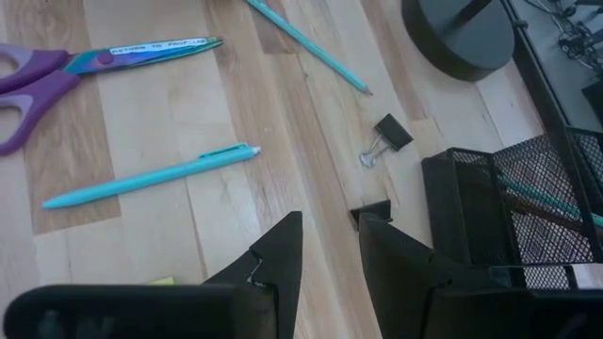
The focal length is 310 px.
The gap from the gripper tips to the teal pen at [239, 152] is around 14 centimeters.
